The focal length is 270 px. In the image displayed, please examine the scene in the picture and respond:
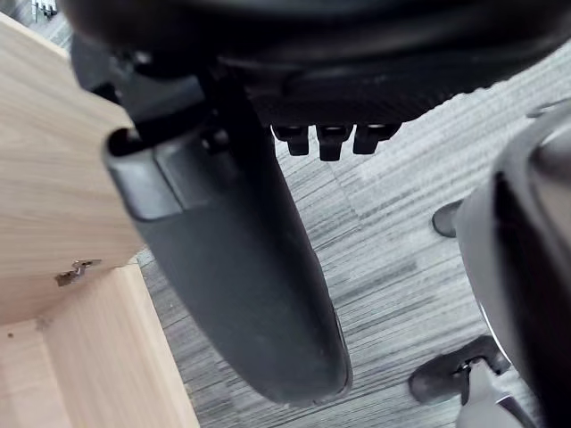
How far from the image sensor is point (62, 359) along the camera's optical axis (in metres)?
0.732

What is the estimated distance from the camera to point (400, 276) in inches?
21.84

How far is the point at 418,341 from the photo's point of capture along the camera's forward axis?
536mm

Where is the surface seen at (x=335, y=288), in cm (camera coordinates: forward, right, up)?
(59.2, 9.5, -15.5)

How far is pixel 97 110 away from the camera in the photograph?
350 millimetres

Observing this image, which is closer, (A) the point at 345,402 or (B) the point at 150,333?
(A) the point at 345,402

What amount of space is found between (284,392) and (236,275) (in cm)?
4.5

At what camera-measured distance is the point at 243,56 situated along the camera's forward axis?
4.7 cm

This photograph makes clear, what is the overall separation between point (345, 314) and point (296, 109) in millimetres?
579

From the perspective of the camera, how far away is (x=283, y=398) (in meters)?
0.085

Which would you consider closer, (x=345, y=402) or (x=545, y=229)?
(x=545, y=229)

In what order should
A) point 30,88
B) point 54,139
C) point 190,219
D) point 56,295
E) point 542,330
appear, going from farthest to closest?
point 56,295
point 54,139
point 30,88
point 542,330
point 190,219

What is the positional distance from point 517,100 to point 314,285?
2.166 feet

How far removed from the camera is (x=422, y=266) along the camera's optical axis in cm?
54.4

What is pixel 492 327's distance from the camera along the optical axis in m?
0.162

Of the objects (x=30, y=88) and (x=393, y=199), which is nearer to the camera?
(x=30, y=88)

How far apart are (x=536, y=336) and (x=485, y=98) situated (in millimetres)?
563

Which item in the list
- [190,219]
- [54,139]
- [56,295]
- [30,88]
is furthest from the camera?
[56,295]

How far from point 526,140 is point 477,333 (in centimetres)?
47.9

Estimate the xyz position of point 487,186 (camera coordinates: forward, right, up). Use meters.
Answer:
(0.179, 0.130, 0.020)

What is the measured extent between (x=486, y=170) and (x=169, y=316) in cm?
80.9

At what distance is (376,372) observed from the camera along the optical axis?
554mm

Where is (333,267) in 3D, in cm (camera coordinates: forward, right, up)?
(59.6, 9.2, -11.1)
